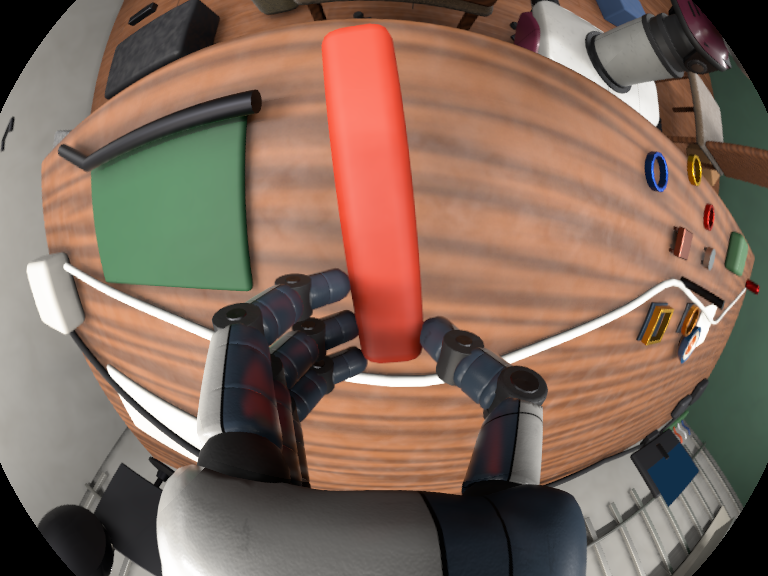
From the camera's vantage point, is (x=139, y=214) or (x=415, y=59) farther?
(x=139, y=214)

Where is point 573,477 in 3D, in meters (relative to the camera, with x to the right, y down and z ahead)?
(0.692, 0.692, 0.557)

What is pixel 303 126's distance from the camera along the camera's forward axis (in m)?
0.218

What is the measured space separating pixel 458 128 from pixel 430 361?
0.290m

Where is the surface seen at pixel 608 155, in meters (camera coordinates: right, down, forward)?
(0.311, -0.183, 0.219)

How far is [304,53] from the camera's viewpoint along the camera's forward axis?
18.1cm

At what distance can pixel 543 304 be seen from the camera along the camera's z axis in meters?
0.305

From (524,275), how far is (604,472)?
2.329 meters

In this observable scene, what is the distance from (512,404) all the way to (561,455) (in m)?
0.809

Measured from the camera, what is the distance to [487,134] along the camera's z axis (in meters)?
0.223

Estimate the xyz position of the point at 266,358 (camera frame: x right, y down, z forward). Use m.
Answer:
(-0.033, 0.020, 0.064)

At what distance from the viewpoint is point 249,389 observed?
0.156 ft

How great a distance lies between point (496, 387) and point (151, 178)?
406 mm

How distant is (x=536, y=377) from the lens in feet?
0.276

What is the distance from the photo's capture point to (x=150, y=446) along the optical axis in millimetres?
523

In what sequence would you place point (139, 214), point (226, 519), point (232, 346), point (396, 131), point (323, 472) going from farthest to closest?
point (323, 472), point (139, 214), point (396, 131), point (232, 346), point (226, 519)

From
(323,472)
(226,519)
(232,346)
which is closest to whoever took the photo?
(226,519)

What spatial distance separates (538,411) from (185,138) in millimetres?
380

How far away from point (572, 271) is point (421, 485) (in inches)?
23.29

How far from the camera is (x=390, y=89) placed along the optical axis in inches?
3.34

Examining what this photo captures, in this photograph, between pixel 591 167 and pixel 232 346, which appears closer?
pixel 232 346

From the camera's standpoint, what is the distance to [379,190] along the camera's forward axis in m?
0.100

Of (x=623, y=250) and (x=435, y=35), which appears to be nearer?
(x=435, y=35)
